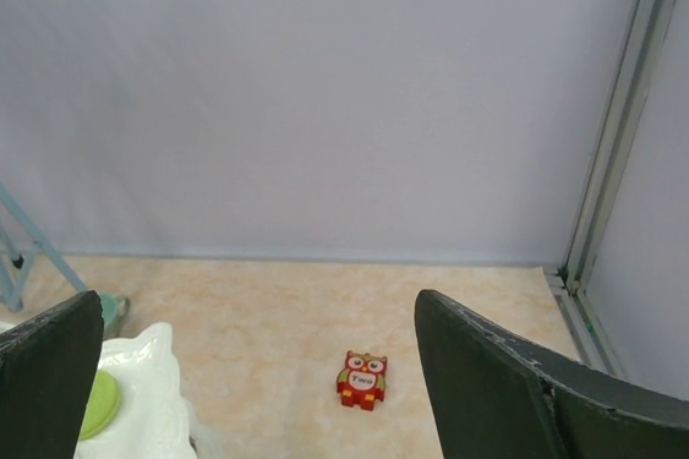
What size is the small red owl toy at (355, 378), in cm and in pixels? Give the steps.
Real size ≈ 5.5 cm
Edges: (338, 375), (385, 385)
Size in the image = √((385 - 338)² + (385 - 375)²) = 48 px
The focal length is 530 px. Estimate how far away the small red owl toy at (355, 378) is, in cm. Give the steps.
Distance = focal length × real size / size in the image = 530 × 5.5 / 48 = 60.7 cm
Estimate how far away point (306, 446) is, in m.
0.560
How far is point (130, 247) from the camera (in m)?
0.912
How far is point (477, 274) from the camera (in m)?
0.769
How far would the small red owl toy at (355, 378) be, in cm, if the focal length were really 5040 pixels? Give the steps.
Distance = focal length × real size / size in the image = 5040 × 5.5 / 48 = 577.5 cm
